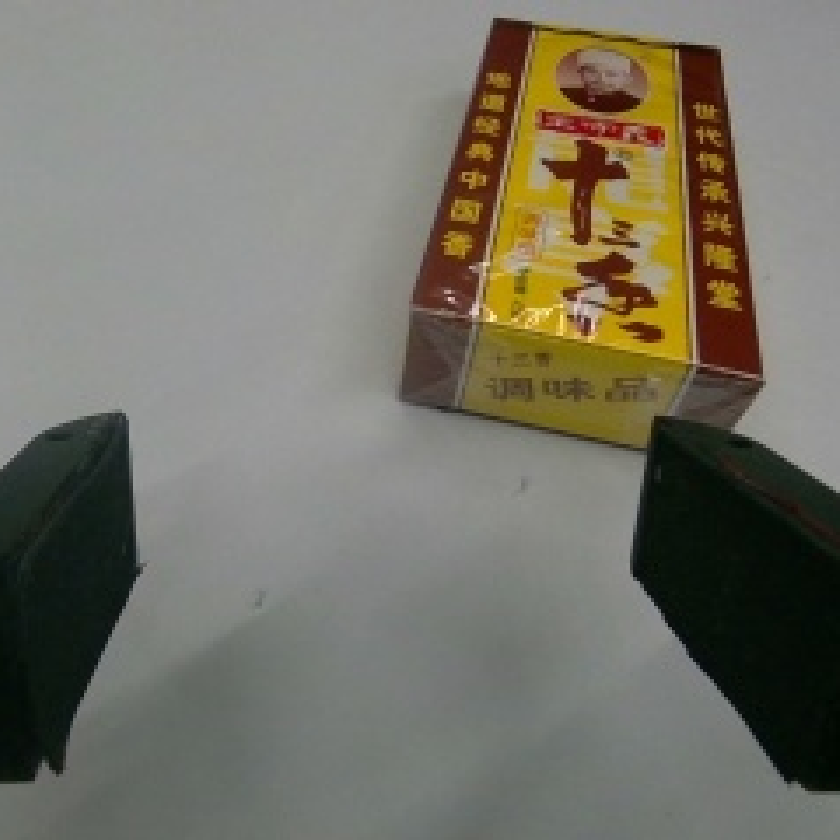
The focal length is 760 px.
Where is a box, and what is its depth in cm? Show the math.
Position in the image: (582, 306)
Edge pixels: (439, 215), (747, 258)
Size in pixels = sqrt((747 - 439)**2 + (258 - 215)**2) = 311 px
Physical size ~ 5.7 cm
Depth = focal length * physical size / size in pixels = 760 * 5.7 / 311 = 13.9 cm
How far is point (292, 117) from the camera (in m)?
0.214
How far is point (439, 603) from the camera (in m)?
0.123
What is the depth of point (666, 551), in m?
0.090
